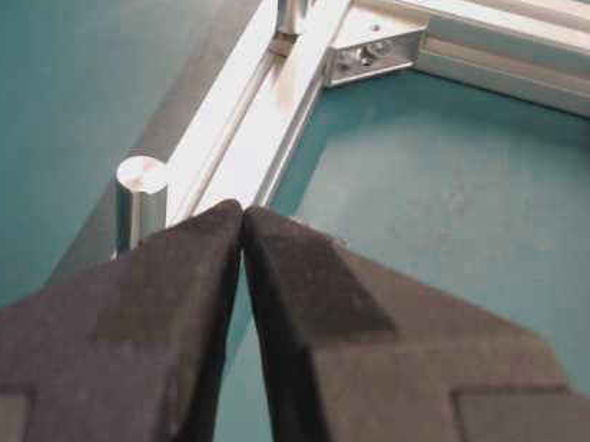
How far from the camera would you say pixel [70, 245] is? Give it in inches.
Looks like 11.6 inches.
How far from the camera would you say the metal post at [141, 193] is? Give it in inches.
Looks like 7.8 inches.
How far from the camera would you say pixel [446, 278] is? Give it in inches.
Looks like 12.0 inches.
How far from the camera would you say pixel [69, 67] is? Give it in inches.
Looks like 13.9 inches.
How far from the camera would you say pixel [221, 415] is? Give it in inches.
Looks like 10.2 inches.
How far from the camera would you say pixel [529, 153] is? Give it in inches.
Looks like 13.8 inches.
